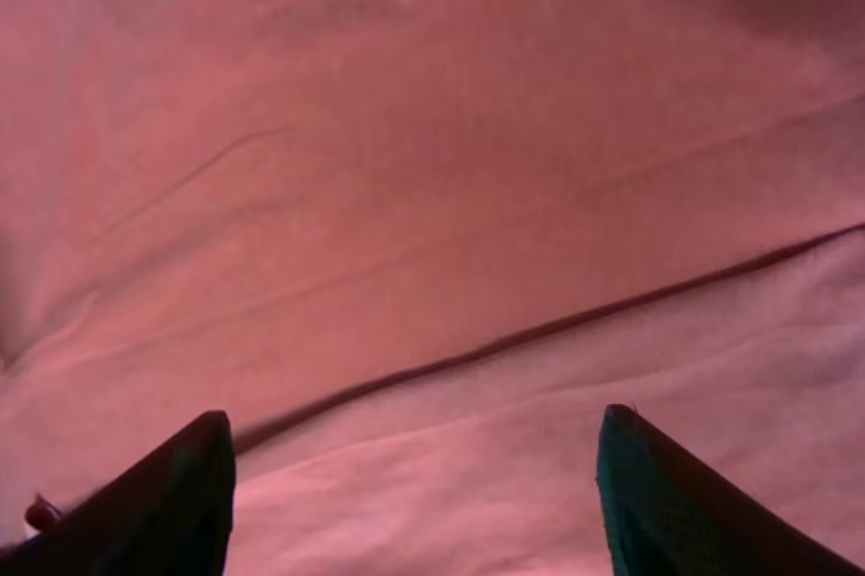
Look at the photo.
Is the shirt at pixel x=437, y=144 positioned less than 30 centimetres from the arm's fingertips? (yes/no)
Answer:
Yes.
